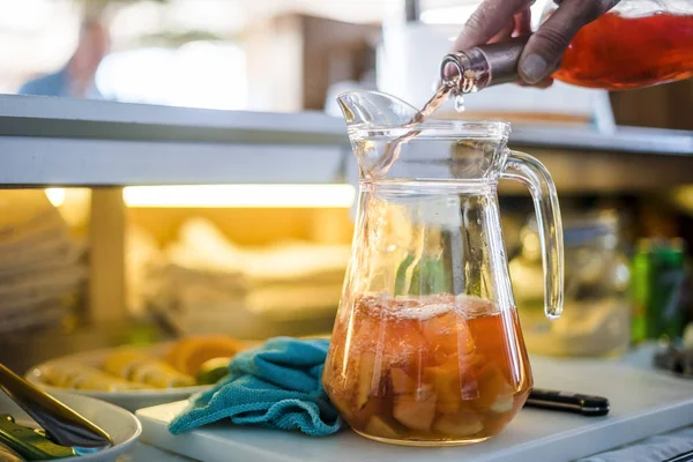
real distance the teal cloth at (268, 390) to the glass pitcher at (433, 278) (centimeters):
15.6
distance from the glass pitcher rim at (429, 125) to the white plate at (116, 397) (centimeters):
35.6
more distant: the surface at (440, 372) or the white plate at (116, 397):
white plate at (116, 397)
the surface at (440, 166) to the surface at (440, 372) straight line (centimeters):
13.7
